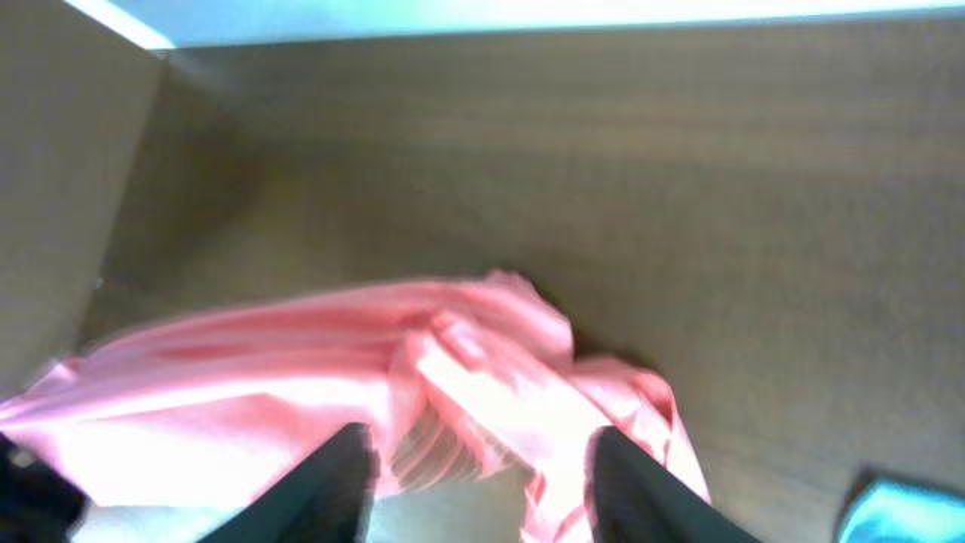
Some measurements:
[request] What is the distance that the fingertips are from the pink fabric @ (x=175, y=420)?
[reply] 22.0 centimeters
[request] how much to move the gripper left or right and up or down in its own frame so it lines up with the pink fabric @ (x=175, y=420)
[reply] left 15.5 centimeters; down 10.1 centimeters
